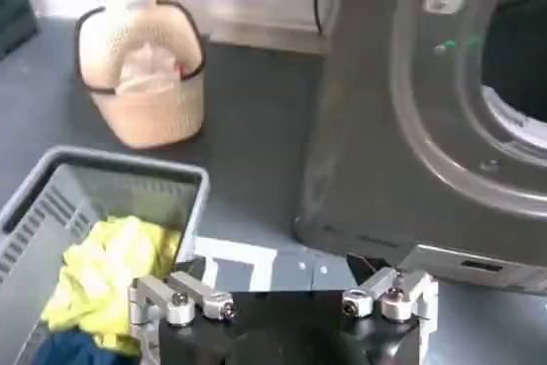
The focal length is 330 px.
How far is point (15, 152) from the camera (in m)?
0.89
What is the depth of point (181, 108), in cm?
79.6
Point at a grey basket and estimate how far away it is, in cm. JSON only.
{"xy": [96, 187], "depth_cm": 62.1}
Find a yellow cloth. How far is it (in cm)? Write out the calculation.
Position in the image: (106, 273)
Edge pixels: (90, 333), (133, 217)
Apparent span = √((133 - 90)² + (333 - 217)²) = 124 px
Actual span ≈ 21.6 cm
Depth = focal length · actual span / apparent span = 330 · 21.6 / 124 = 57.5 cm
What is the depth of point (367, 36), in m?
0.33
